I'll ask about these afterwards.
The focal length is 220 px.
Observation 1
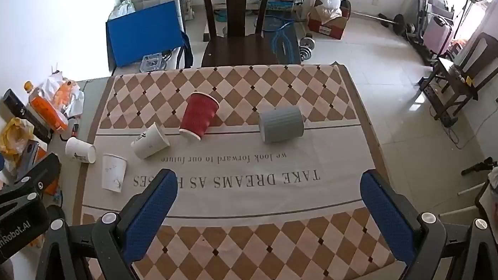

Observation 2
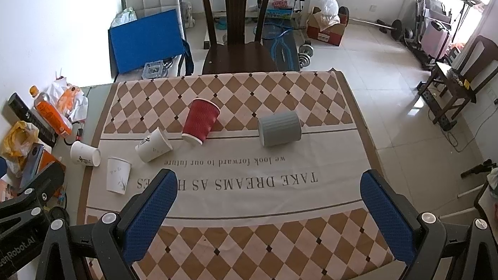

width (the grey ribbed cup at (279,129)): 11.2 centimetres
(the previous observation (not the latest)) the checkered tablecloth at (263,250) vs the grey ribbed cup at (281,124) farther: The grey ribbed cup
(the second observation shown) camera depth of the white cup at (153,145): 51.2 centimetres
